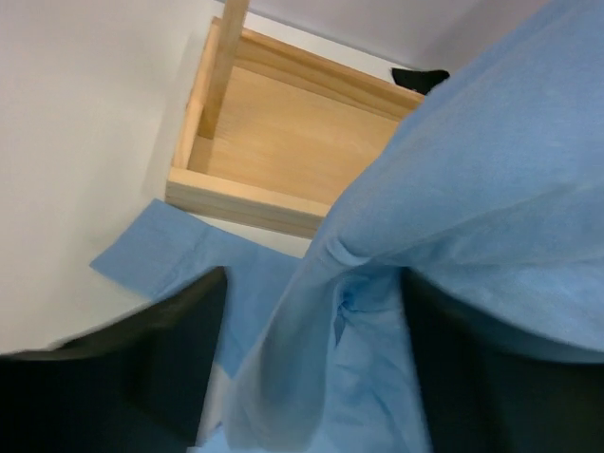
30 cm: is pixel (484, 38) farther than that from the camera?
yes
90 cm: is pixel (194, 265) farther than that from the camera?
no
4.2 cm: is pixel (478, 409) farther than that from the camera?
yes
100 cm: is pixel (337, 96) farther than that from the camera?
no
60 cm: is pixel (29, 250) farther than that from the camera?
no
